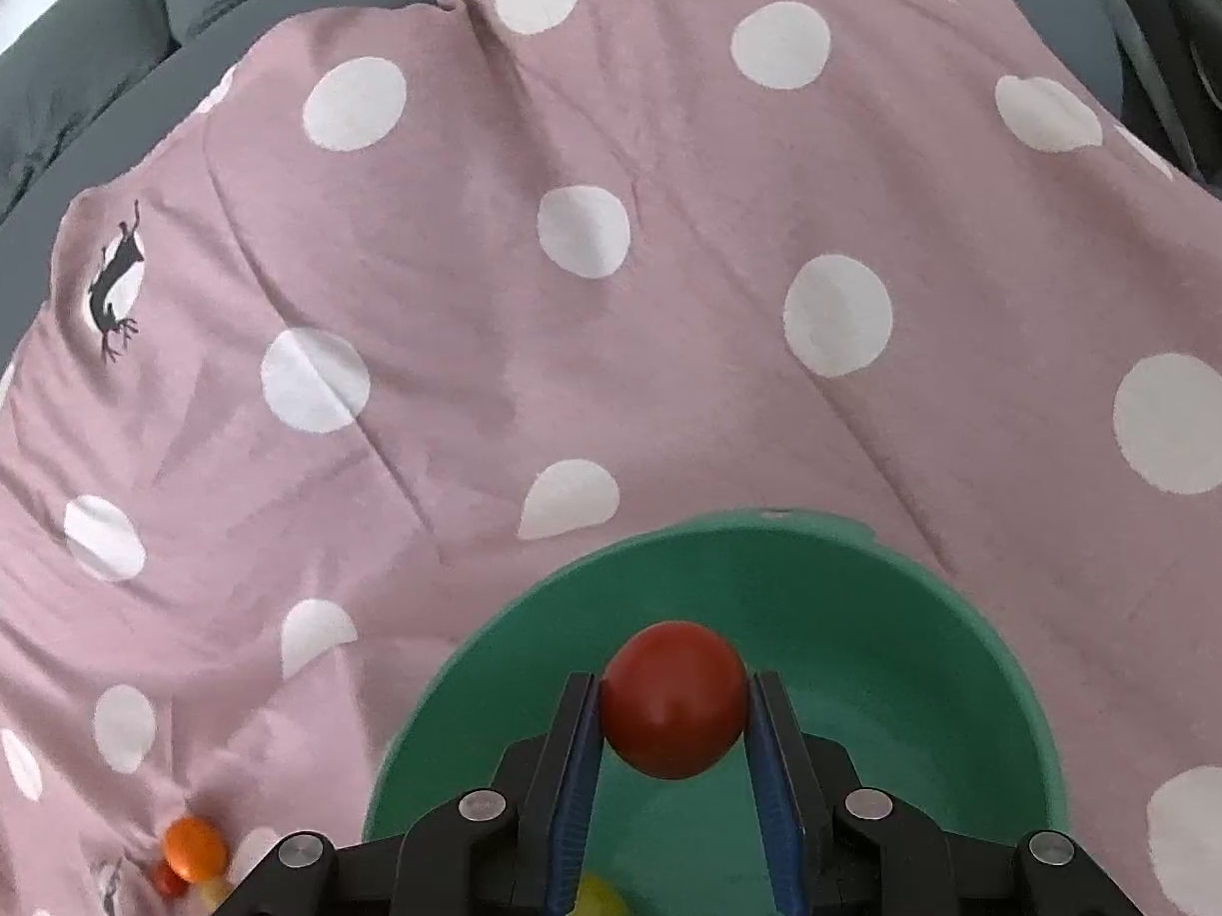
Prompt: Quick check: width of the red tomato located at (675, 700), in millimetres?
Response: 28

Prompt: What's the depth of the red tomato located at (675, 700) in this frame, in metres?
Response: 0.107

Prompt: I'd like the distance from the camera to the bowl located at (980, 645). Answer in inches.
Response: 5.7

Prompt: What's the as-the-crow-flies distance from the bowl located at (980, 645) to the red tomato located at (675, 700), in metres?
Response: 0.087

